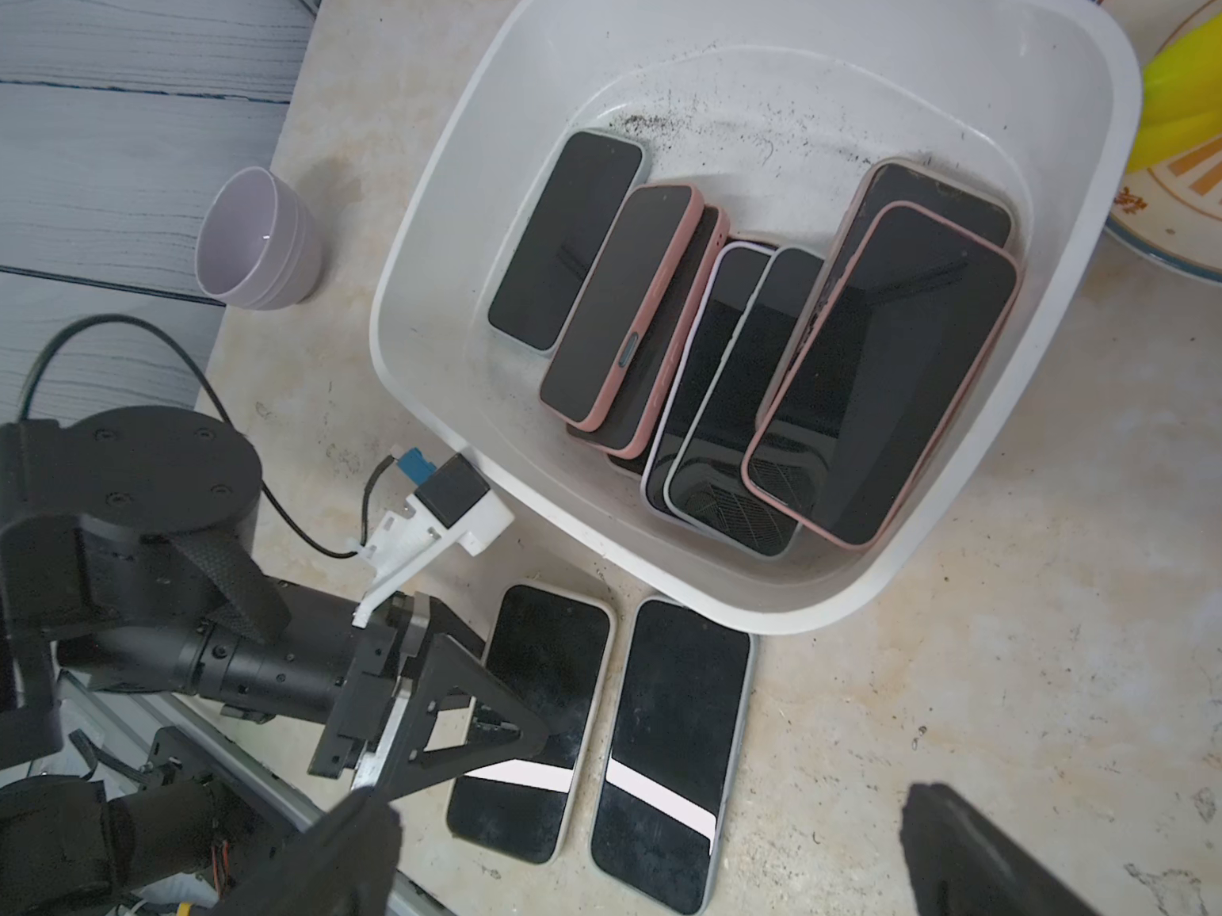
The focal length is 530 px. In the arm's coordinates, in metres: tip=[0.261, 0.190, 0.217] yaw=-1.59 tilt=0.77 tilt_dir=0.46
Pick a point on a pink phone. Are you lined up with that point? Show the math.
Pink phone: pixel (649, 237)
Spot straight below the gripper: (815, 668)
Offset right in the image ≈ -0.084 m
Offset up in the image ≈ 0.236 m
Image right, in the arm's axes = (cos(yaw), sin(yaw)) = (cos(-1.59), sin(-1.59)) = (-0.019, -1.000)
Image up, in the arm's axes = (-sin(yaw), cos(yaw)) = (1.000, -0.019)
Move = offset right × image right + offset up × image up = -0.084 × (-0.019, -1.000) + 0.236 × (1.000, -0.019) = (0.238, 0.080) m
New position = tip + move = (0.261, 0.190) + (0.238, 0.080) = (0.499, 0.270) m
Length of the move = √(0.238² + 0.080²) = 0.251 m
Lined up (within 0.02 m)? 0.251 ≥ 0.02, so no
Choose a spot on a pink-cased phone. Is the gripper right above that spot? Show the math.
Pink-cased phone: pixel (601, 276)
Spot straight below the gripper: (815, 668)
Offset right in the image ≈ -0.120 m
Offset up in the image ≈ 0.223 m
Image right, in the arm's axes = (cos(yaw), sin(yaw)) = (cos(-1.59), sin(-1.59)) = (-0.019, -1.000)
Image up, in the arm's axes = (-sin(yaw), cos(yaw)) = (1.000, -0.019)
Move = offset right × image right + offset up × image up = -0.120 × (-0.019, -1.000) + 0.223 × (1.000, -0.019) = (0.225, 0.116) m
New position = tip + move = (0.261, 0.190) + (0.225, 0.116) = (0.486, 0.306) m
Length of the move = √(0.225² + 0.116²) = 0.253 m
Lined up (within 0.02 m)? 0.253 ≥ 0.02, so no
